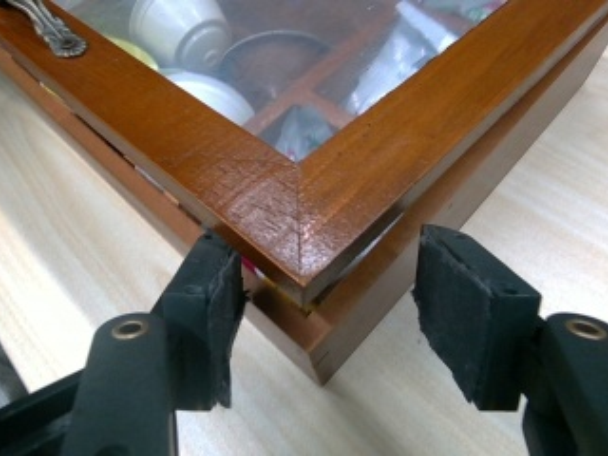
- the metal handle at (50, 29) observed depth: 14.3 cm
- farther target (point (474, 384), point (40, 208)): point (40, 208)
- point (491, 227) camera distance: 17.2 cm
- distance camera to point (97, 103): 11.4 cm
- point (532, 61) camera range: 10.8 cm
- point-to-point distance the metal handle at (50, 29)–point (40, 208): 9.4 cm
- point (331, 276) depth (from camera): 8.1 cm
- point (175, 149) depth (from camera): 9.6 cm
